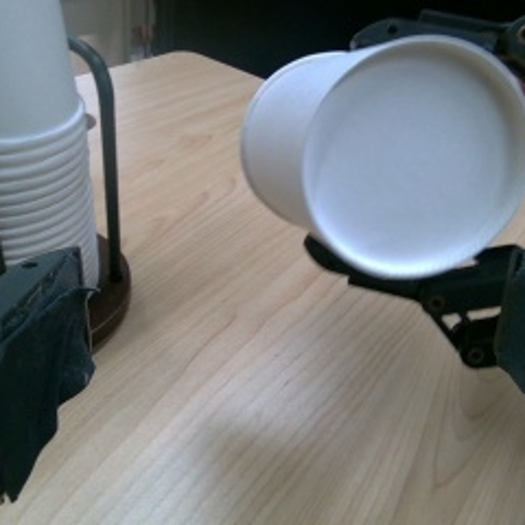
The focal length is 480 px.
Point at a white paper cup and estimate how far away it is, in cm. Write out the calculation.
Location: (388, 136)
Endpoints: (369, 49), (412, 277)
Size in the image = √((412 - 369)² + (277 - 49)²) = 232 px
True size ≈ 5.3 cm
Depth = focal length · true size / size in the image = 480 · 5.3 / 232 = 11.0 cm
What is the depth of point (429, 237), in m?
0.116
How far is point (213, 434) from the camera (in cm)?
21.4
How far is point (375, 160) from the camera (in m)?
0.110
